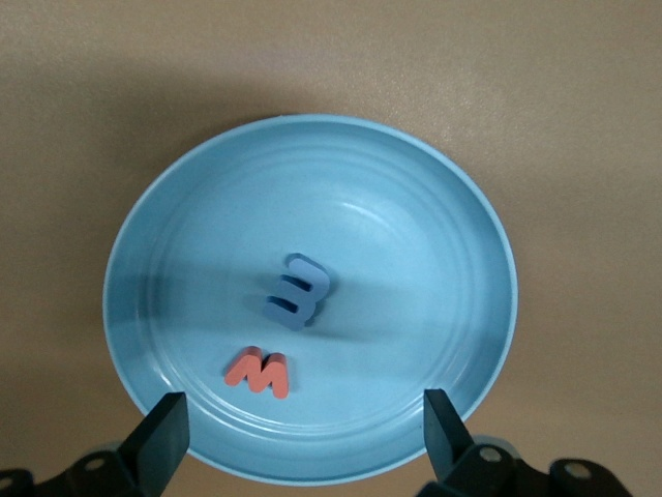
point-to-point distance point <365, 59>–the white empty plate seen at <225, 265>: not in this picture
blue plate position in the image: <455, 247>
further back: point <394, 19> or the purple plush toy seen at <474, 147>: purple plush toy not visible
